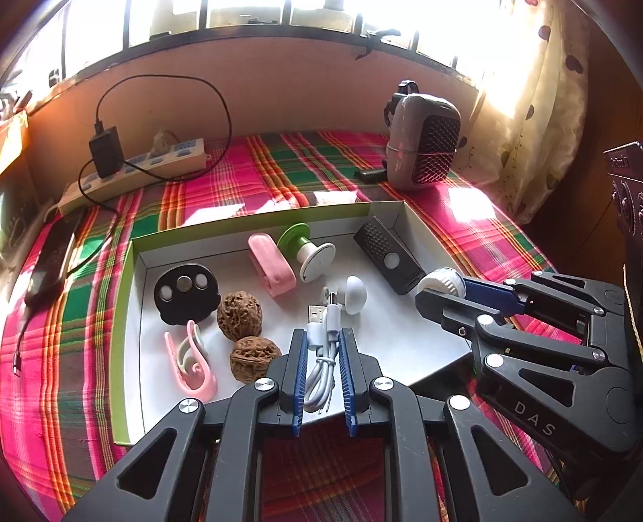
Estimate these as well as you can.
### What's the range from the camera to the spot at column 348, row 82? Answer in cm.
37.1cm

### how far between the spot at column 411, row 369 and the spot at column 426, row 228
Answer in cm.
11.6cm

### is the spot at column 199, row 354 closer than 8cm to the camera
Nope

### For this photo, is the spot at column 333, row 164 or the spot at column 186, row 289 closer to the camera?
The spot at column 186, row 289

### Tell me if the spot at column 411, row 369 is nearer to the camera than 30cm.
Yep

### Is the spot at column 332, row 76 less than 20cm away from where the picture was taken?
Nope

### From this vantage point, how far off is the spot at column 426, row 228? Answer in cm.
19.6cm

